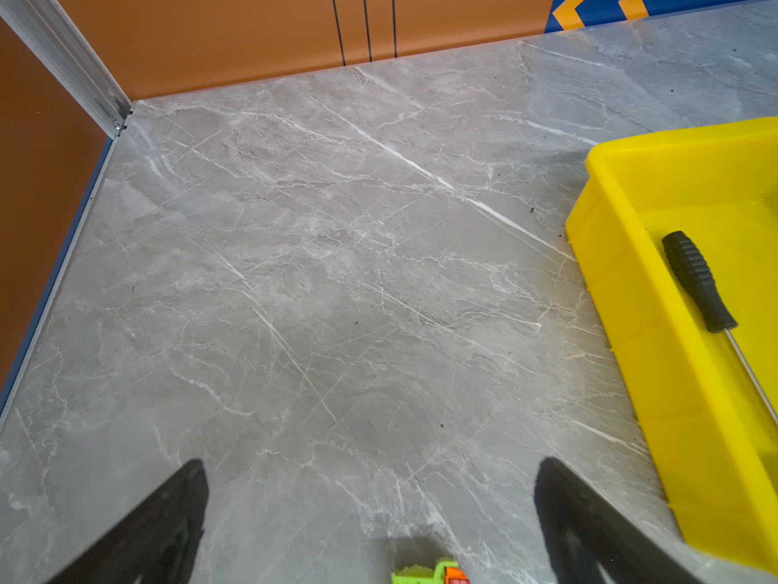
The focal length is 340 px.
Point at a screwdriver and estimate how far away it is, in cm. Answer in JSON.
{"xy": [686, 259], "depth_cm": 24.9}
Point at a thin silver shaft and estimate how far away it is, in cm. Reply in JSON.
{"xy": [736, 348], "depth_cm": 22.9}
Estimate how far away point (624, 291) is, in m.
0.219
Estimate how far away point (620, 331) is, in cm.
23.0
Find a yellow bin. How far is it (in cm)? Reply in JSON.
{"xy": [760, 186], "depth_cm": 26.9}
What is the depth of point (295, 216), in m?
0.336
